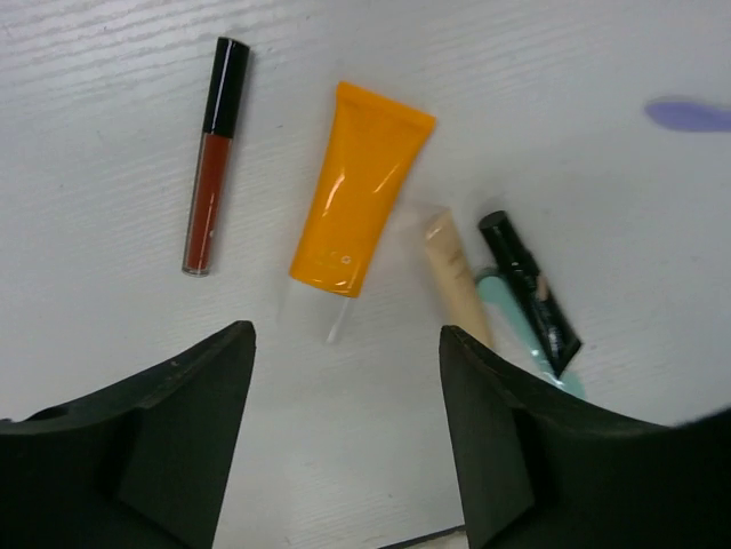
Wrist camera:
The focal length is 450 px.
**Question:** Pushing the red lip gloss rightward: does that bring it nearer the image centre?
**Answer:** yes

**Question:** If the robot exchanged the positions of the black tube at pixel [528, 292] and the red lip gloss, would the black tube at pixel [528, 292] appear on the left or right of the red lip gloss?
**Answer:** left

**Question:** In a horizontally flipped copy of this photo, is the orange tube at pixel [360, 189] to the left or right of the black tube at pixel [528, 292]?
**Answer:** right

**Question:** Sweeping a ruler's edge top-to-bottom across the picture, which object does it meet first, the beige tube at pixel [456, 280] or the red lip gloss?
**Answer:** the red lip gloss

